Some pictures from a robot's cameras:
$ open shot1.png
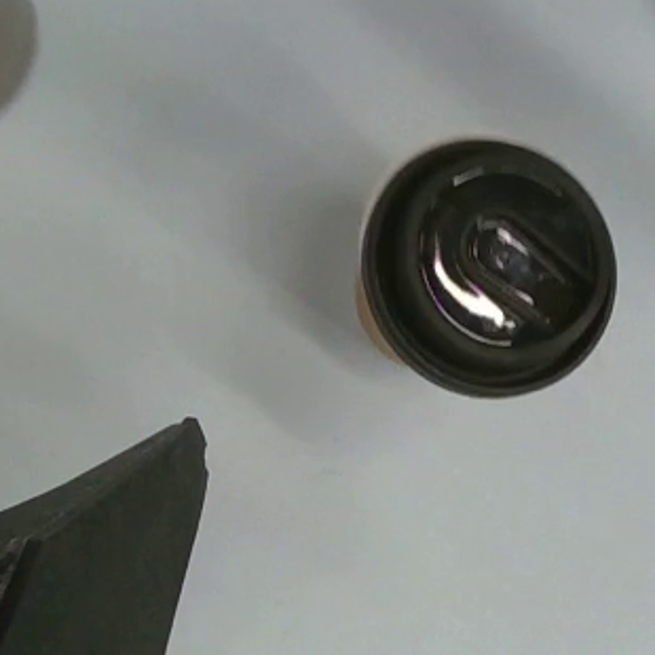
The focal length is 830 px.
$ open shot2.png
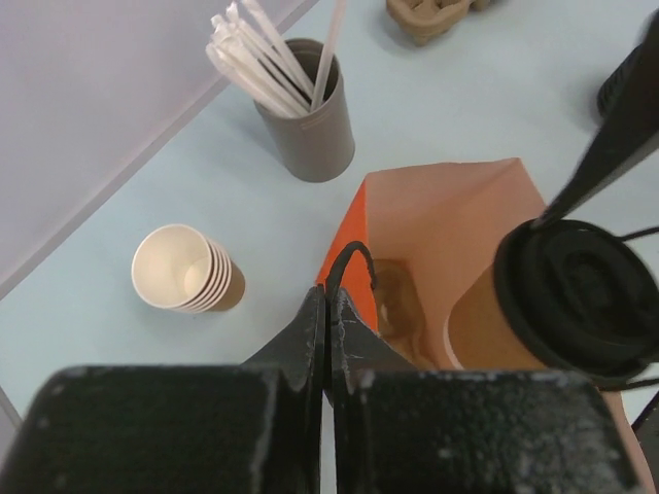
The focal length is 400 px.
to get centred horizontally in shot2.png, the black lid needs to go left.
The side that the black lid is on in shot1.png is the right.
